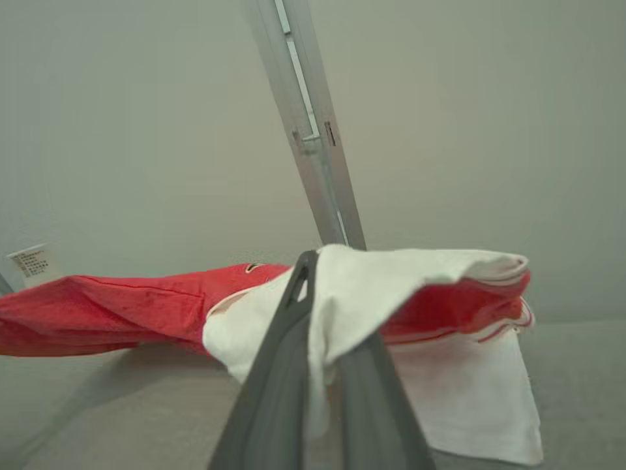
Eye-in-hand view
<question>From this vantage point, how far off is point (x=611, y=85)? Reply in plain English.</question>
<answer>That's 13.2 inches.</answer>
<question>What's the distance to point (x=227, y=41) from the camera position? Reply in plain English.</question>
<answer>Point (x=227, y=41) sits about 15.5 inches away.</answer>
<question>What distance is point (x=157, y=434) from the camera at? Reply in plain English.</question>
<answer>8.2 inches, roughly.</answer>
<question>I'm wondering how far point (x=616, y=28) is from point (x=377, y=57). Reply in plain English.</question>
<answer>Looks like 9.5 inches.</answer>
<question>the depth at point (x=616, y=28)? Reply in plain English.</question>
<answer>Roughly 12.1 inches from the viewpoint.</answer>
